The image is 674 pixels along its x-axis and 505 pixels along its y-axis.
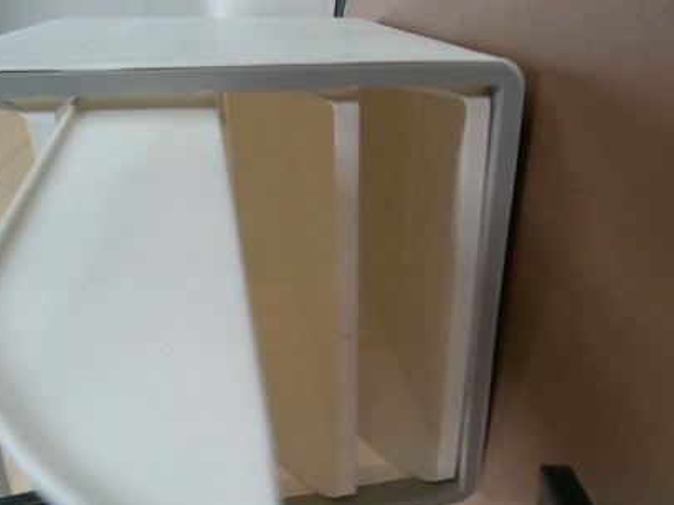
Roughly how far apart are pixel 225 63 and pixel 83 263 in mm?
131

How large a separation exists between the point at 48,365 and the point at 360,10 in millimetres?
628

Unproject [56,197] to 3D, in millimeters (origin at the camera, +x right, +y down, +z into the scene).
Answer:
(-93, -18, 221)

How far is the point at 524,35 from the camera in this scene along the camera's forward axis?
1.048 feet

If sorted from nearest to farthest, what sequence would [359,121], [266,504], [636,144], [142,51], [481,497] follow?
[266,504]
[636,144]
[359,121]
[142,51]
[481,497]

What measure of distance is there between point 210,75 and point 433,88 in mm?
108

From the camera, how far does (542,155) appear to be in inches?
12.10

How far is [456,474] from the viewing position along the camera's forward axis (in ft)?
1.361

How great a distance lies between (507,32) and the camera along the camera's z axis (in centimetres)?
33.9

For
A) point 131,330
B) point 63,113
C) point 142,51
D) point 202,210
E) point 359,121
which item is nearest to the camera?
point 131,330

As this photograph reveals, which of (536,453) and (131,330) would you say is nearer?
(131,330)

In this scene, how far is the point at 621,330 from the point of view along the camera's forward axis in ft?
0.816

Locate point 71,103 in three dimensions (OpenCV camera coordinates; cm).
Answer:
(-11.3, -6.4, 28.5)

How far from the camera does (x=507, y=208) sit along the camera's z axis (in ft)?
1.093

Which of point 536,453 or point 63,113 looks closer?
point 63,113

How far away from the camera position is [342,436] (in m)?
0.388

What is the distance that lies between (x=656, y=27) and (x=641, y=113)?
30 millimetres

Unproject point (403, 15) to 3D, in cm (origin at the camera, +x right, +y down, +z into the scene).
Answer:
(5.6, -19.7, 52.9)

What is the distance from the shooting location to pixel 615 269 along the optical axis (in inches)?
9.88

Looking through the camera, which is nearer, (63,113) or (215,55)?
(63,113)

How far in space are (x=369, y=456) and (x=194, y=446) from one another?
33.1 cm

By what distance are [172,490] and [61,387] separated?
0.039 metres

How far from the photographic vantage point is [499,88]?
1.003ft
